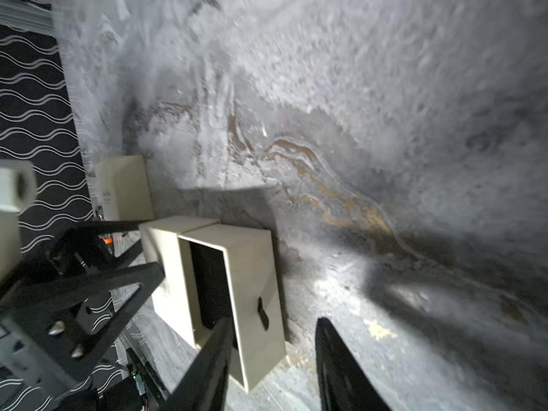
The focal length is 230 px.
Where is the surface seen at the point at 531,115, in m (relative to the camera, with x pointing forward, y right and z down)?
(0.061, 0.069, -0.022)

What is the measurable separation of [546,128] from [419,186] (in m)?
0.032

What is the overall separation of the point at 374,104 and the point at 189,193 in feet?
0.543

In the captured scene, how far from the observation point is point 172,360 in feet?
1.093

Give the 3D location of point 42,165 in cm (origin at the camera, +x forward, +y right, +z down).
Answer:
(57.7, -58.2, -9.3)

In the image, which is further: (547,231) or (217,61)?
(217,61)

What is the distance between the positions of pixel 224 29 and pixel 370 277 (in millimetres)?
151

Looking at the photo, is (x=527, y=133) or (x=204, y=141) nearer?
(x=527, y=133)

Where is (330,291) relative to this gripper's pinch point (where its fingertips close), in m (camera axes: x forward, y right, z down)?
(0.021, 0.028, -0.008)

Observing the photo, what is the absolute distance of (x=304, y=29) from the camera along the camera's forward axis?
0.101 meters

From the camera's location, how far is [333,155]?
10.3 centimetres

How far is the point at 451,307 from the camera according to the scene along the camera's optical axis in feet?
0.268

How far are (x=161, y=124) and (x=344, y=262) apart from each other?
20.5 cm

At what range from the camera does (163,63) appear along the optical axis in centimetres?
19.5

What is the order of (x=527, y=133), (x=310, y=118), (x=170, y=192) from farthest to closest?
(x=170, y=192) → (x=310, y=118) → (x=527, y=133)

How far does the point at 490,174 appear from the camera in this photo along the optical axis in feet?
0.224

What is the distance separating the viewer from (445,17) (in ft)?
0.225

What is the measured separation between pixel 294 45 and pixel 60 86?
2.561 ft

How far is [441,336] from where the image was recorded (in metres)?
0.086

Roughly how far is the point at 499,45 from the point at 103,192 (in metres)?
0.347

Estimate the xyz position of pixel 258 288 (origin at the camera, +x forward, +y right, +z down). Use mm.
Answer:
(128, -9, 43)

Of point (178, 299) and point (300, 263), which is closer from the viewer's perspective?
point (300, 263)

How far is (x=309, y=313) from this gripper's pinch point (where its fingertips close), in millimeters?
39

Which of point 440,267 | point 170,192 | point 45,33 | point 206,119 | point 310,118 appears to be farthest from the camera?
point 45,33

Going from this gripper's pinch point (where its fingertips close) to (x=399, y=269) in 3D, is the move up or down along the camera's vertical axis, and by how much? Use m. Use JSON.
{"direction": "up", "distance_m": 0.025}

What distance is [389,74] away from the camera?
0.082m

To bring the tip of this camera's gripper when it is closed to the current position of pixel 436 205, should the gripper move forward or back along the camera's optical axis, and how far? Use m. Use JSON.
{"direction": "back", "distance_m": 0.017}
